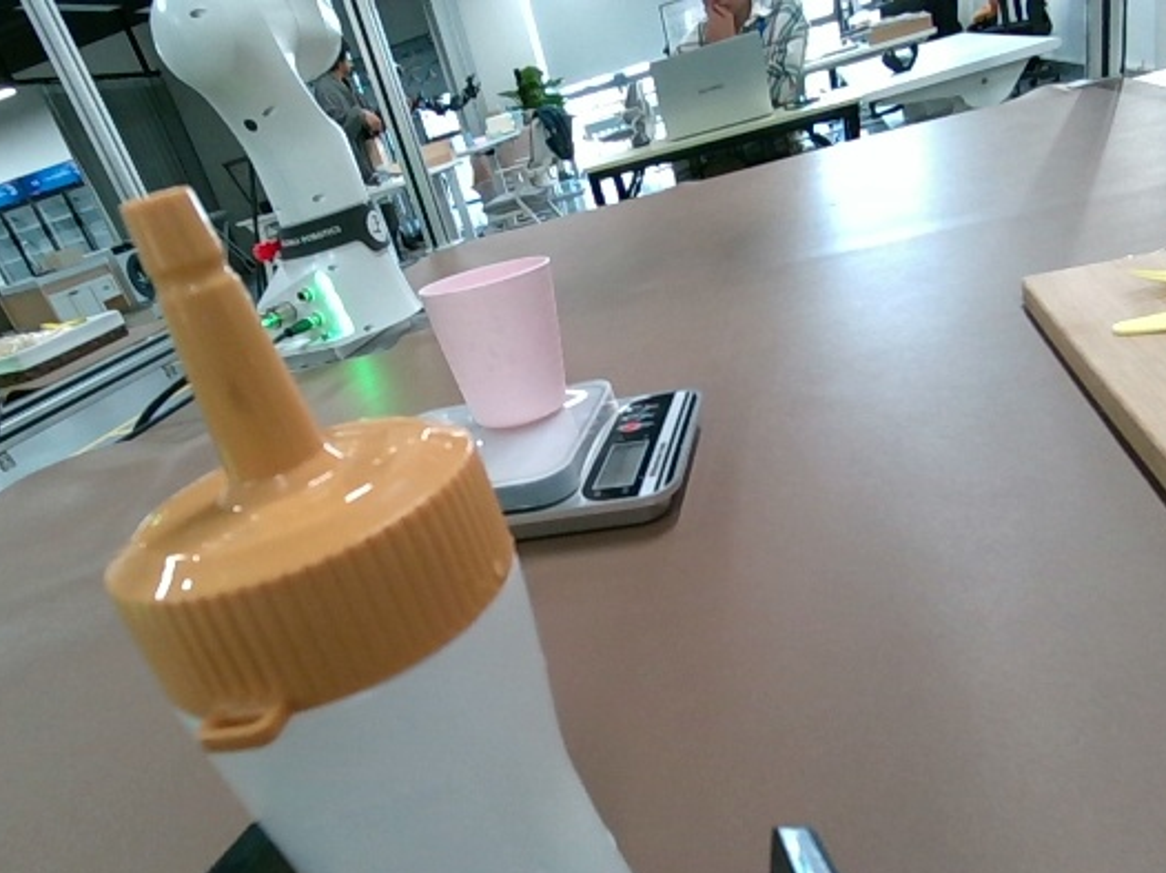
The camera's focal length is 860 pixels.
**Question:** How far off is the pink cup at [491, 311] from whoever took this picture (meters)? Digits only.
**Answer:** 0.453

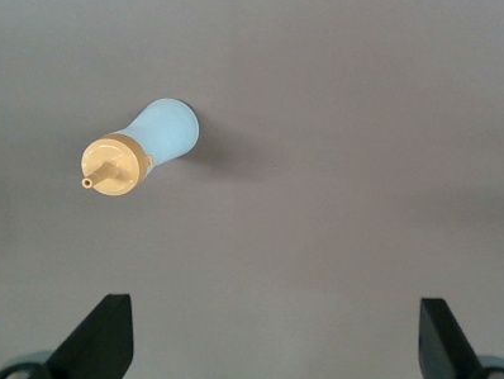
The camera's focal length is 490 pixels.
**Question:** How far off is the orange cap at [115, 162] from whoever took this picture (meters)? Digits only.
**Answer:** 0.424

